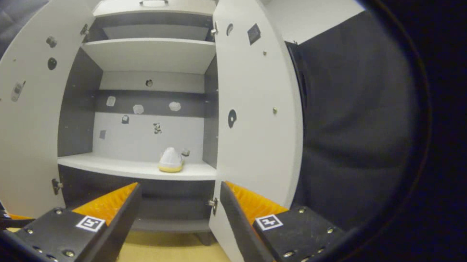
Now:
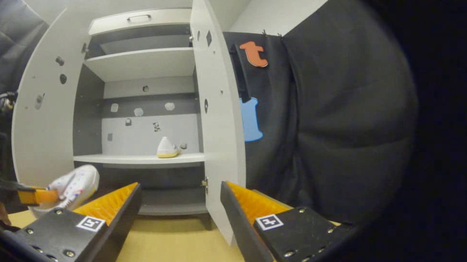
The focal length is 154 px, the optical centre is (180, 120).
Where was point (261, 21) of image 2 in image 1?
[277, 26]
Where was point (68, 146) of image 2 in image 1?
[51, 146]
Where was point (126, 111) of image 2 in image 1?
[124, 106]
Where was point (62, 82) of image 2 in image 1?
[51, 68]
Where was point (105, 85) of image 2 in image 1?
[103, 74]
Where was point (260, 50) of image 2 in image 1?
hidden
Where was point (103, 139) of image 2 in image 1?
[95, 136]
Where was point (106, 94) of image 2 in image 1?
[103, 85]
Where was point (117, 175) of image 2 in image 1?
[107, 179]
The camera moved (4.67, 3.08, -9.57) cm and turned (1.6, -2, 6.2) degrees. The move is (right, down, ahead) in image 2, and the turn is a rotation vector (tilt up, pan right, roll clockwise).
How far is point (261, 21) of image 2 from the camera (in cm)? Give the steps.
Same point in image 1: (277, 26)
Lens distortion: too large to triangulate
Estimated depth ≈ 118.2 cm
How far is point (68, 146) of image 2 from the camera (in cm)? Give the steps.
Same point in image 1: (51, 146)
Lens distortion: too large to triangulate
Estimated depth ≈ 41.6 cm
